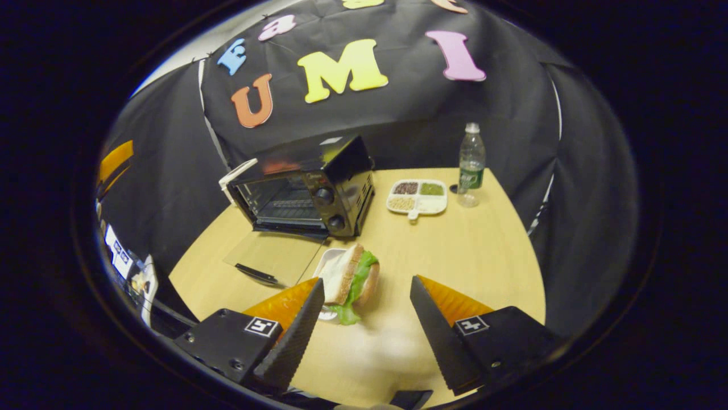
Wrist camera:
What distance is the point at <233, 264> from the camera at?

398 millimetres

Pick the nearer of the point at <250, 150> and the point at <234, 273>.

The point at <234, 273>

How far away from the viewer does the point at <348, 271> sit?

202 millimetres

Is the point at <248, 129> or is the point at <286, 307> the farther one from the camera?

The point at <248, 129>

Depth to the point at <474, 281>, please.

250 millimetres

how far is it the point at <348, 271> to the point at <286, 307>

116 millimetres

Tell me how far it is between the point at <474, 281> and the point at <250, 150>.

1176 millimetres

